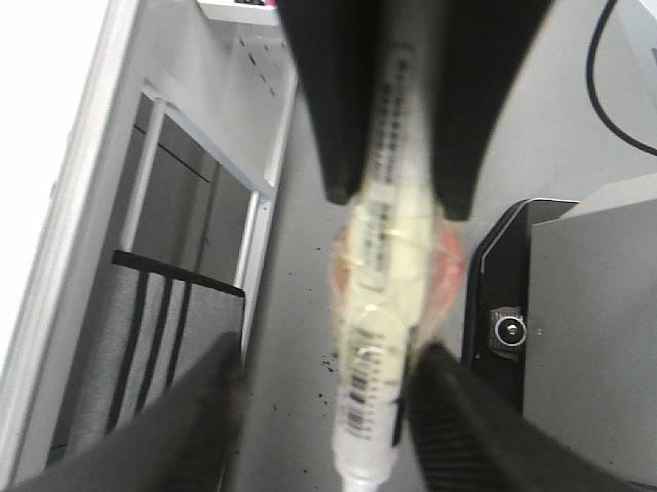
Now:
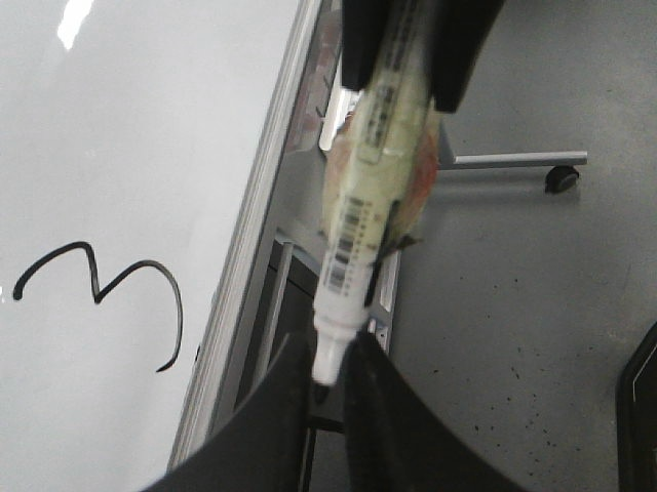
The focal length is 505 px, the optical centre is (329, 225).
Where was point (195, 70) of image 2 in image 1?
out of view
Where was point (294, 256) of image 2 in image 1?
[166, 115]
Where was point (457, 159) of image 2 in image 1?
hidden
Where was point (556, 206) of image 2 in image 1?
hidden
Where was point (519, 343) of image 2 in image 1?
hidden
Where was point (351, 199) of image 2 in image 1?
moved
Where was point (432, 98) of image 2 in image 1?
moved
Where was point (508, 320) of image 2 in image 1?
hidden
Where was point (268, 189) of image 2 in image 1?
[129, 27]
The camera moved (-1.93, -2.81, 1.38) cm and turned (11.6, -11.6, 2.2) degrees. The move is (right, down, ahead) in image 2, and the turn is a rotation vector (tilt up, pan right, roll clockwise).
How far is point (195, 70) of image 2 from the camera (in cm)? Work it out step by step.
Same point in image 1: out of view, so can't triangulate
Depth by eye ≈ 34.3 cm
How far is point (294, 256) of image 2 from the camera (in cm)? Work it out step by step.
Same point in image 1: (166, 115)
Lens distortion: small
Corrected for the turn = (166, 115) rotated by (-11.6, 11.6, -2.2) degrees = (274, 226)
Parallax in y = 226 − 256 = -30 px
Pixels from centre = 226 − 225 = 1 px
Depth = (focal length × move down − pixels from centre × move ahead) ÷ parallax = (505 × (-2.81) − 1 × 1.38) ÷ (-30) = (-1419.05 − 1.38) ÷ (-30) = -1420.43 ÷ (-30) = 47.3 cm
